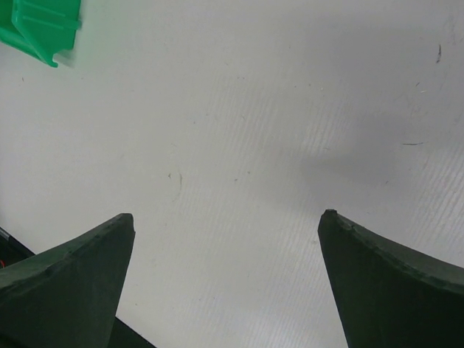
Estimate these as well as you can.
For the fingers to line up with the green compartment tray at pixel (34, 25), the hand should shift 22 centimeters to the left.
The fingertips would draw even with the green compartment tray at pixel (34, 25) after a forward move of 28 centimeters.
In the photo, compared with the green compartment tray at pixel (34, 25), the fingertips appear lower.
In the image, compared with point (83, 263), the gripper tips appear higher.
